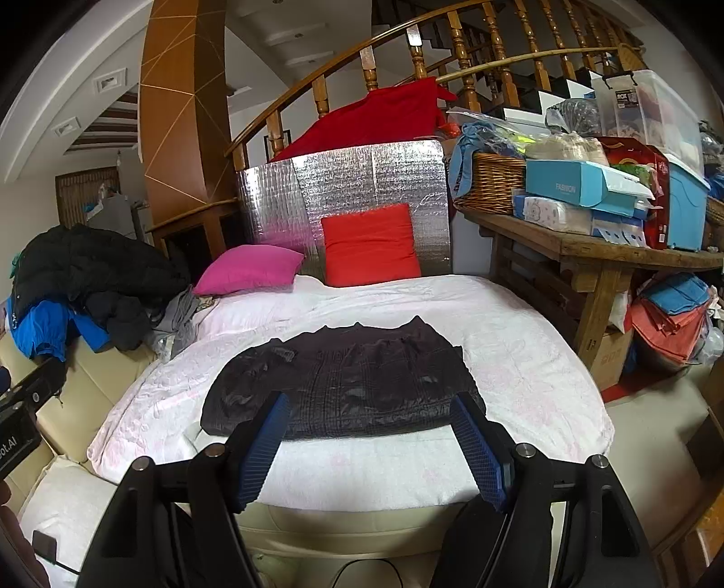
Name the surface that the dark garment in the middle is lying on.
It is lying on a bed with a white, faintly patterned cover.
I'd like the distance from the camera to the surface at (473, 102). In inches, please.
40.7
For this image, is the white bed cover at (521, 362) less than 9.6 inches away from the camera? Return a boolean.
False
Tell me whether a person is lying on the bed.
No, nobody is lying on the bed.
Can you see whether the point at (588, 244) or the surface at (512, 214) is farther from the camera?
surface at (512, 214)
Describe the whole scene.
A dark garment is laid out on a bed with a white cover, with a pink pillow and a red one near its head. A pile of dark and blue clothes sits to the left, and a wooden table loaded with boxes, a basket and bags stands to the right. Behind the bed are a shiny silver panel, a red cloth and a curved staircase with wooden railings, while two black gripper arms reach in from the bottom.
